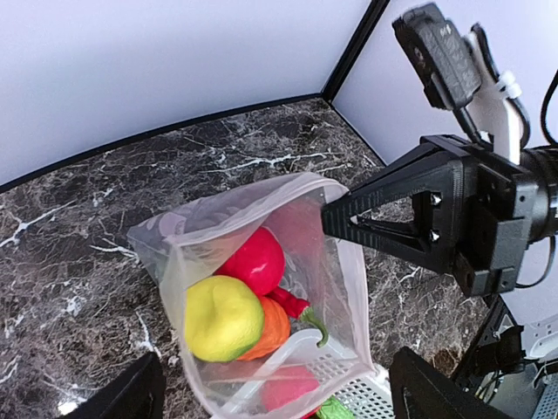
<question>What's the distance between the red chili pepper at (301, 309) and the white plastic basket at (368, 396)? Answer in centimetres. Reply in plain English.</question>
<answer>15.8 cm</answer>
